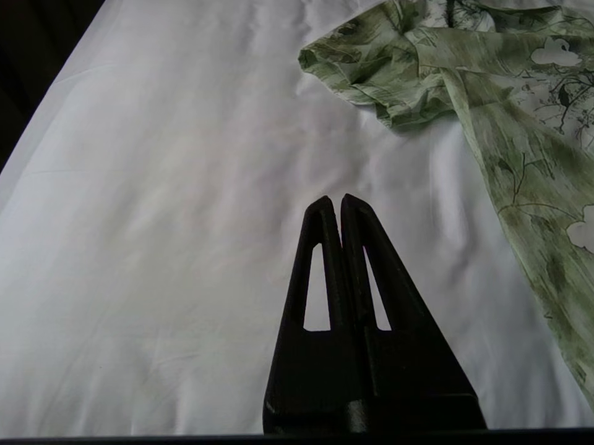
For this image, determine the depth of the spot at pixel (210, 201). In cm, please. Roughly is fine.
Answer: Depth: 34 centimeters.
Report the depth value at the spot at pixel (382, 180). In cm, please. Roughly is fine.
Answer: Maybe 37 centimeters.
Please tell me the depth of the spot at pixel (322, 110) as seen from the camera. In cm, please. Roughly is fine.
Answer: 42 centimeters or so.
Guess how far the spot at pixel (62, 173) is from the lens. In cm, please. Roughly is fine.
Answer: 34 centimeters from the camera.
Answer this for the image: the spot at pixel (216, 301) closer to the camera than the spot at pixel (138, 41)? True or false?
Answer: True
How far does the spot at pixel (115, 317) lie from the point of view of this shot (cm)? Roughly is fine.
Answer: It's about 29 centimeters away.
